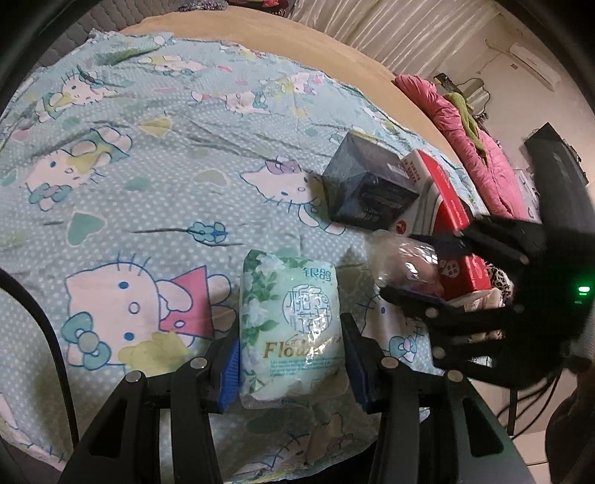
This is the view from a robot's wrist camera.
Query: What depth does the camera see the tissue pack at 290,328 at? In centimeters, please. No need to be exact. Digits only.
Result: 10
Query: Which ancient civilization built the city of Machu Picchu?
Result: Machu Picchu was built by the Inca.
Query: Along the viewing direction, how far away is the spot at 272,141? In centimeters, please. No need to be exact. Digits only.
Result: 24
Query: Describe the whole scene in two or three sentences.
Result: A black robot gripper holds a pale green and white packet above a light blue cloth printed with cartoon cats. A dark box, a red and white box and another robot arm are to the right. Farther back there is a pink padded item with something green on it, near a pale curtain.
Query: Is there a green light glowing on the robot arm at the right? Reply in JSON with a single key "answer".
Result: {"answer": "yes"}
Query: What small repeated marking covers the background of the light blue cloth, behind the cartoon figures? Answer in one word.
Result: Dots
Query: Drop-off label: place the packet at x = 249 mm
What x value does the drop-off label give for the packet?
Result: The label gives an x value of 249 mm.
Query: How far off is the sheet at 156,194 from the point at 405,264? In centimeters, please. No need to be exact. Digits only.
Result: 20
